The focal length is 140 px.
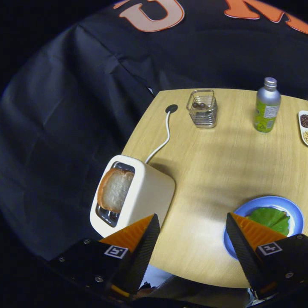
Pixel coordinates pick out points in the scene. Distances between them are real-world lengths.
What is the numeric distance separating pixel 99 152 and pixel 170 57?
0.744 metres

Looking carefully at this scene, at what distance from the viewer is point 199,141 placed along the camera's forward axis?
0.421 m

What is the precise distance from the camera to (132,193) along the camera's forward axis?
0.258 m

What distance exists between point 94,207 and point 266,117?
0.493 metres

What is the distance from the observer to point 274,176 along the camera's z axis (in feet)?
0.823

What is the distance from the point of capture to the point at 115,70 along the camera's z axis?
2.266ft

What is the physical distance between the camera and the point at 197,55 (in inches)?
18.19

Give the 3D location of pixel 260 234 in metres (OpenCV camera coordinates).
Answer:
(0.075, 0.071, 0.066)

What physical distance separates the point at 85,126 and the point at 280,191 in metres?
0.922

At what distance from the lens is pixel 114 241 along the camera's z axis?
0.283 ft

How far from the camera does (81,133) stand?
0.726 meters

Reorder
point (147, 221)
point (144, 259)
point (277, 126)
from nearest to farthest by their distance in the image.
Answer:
point (144, 259) → point (147, 221) → point (277, 126)

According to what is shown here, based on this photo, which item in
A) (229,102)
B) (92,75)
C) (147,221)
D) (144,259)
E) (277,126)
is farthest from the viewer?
(92,75)

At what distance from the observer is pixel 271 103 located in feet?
0.686

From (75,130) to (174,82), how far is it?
0.692m

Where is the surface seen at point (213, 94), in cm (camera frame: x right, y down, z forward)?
(16.6, -20.9, 36.3)

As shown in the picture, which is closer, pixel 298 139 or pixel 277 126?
pixel 298 139

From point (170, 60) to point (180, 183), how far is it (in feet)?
2.396

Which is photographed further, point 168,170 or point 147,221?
point 168,170

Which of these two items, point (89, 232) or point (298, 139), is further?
point (89, 232)

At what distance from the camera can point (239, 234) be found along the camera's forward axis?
0.076 meters

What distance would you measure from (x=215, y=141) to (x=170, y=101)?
322 mm

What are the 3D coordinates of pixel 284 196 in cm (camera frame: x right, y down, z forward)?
(30.8, 12.0, 21.3)
